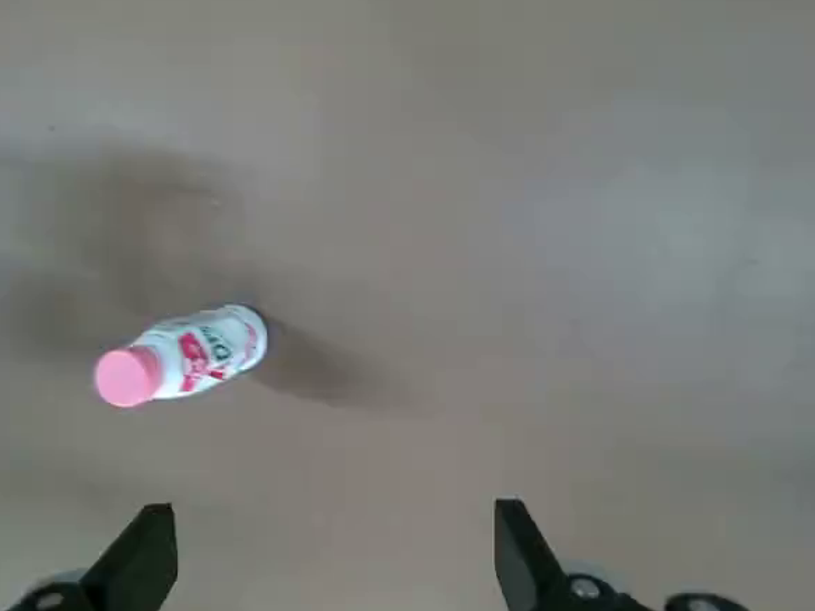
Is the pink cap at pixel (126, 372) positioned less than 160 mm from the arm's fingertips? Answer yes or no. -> no
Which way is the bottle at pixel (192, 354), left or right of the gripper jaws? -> left
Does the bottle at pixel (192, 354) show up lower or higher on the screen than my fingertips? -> higher
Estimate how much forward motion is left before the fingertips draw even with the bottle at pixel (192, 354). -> around 244 mm
